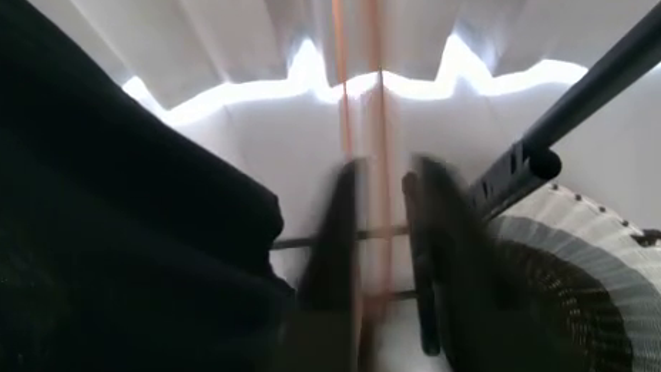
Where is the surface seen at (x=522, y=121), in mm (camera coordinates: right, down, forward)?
(471, -158, 1099)

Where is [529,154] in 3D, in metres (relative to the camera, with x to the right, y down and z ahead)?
(0.156, -0.025, 0.351)

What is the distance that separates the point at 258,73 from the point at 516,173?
84.6 centimetres

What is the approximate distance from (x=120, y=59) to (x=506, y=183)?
0.888 m

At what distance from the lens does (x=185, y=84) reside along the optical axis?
1090mm

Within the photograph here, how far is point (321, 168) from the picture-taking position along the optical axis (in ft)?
3.624

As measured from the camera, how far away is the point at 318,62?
1.086 metres

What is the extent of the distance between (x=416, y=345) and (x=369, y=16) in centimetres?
70.8

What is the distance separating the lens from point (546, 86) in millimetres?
1118

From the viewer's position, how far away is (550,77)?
1.117 metres

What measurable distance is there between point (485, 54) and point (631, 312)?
0.632m

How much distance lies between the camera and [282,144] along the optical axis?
1119mm

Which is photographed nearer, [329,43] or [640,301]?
[640,301]

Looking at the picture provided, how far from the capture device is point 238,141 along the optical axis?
1121 millimetres

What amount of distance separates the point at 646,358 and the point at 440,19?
748 mm

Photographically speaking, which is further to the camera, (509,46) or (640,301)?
(509,46)

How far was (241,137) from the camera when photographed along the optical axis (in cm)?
112.3

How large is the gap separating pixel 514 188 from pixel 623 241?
0.401m

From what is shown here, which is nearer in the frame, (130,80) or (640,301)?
(640,301)

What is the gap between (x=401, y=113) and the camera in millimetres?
1108

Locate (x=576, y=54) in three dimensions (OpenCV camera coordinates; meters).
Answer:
(0.599, -0.320, 1.076)
